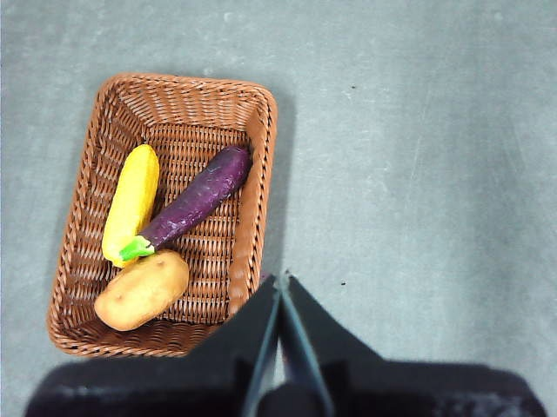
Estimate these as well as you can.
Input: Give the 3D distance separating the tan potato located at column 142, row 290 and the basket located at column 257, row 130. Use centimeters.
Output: 20.1 cm.
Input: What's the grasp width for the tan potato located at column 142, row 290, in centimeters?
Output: 5.5 cm.
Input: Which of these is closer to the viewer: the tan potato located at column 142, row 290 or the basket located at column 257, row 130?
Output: The tan potato.
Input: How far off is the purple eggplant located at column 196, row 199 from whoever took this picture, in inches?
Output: 15.5 in.
